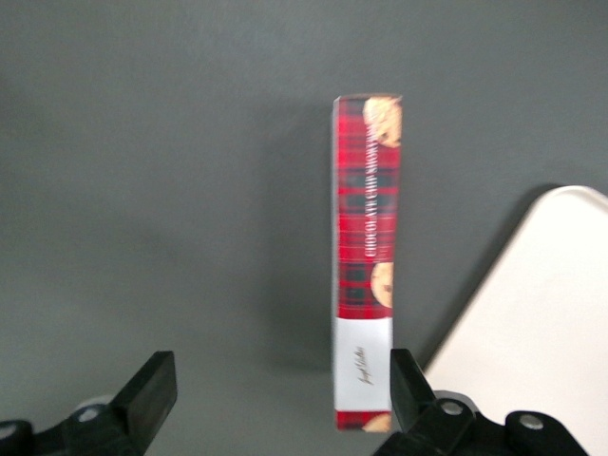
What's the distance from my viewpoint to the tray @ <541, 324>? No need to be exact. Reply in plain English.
The image puts the tray @ <541, 324> at a depth of 358mm.
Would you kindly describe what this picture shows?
A narrow red plaid and white box with cookie pictures lies on a grey surface, with a pale rounded-corner object to the right and black gripper fingers at the bottom edge.
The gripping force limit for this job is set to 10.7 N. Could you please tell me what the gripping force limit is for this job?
The gripping force limit is 10.7 N.
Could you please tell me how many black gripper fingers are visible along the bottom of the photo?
Two black gripper fingers are visible.
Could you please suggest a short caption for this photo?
A red plaid cookie box stands out on a plain grey surface.
